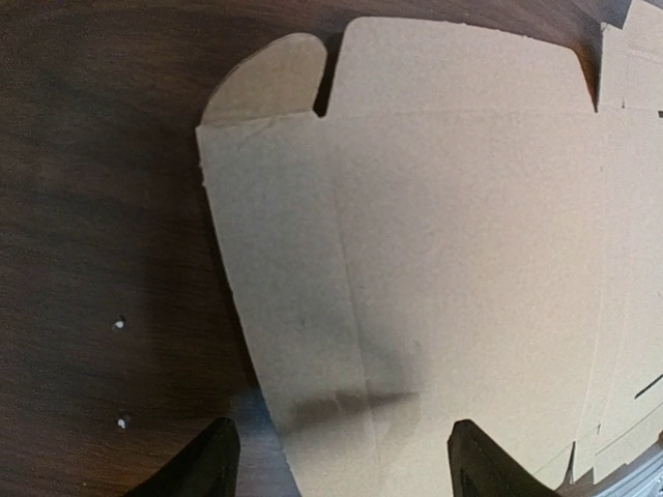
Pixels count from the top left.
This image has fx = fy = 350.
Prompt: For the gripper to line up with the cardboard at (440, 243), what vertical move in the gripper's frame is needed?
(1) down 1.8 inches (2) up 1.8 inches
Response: (2) up 1.8 inches

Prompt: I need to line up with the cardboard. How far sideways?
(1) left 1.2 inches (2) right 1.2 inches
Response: (2) right 1.2 inches

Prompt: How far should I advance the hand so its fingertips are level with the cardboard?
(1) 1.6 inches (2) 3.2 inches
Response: (1) 1.6 inches

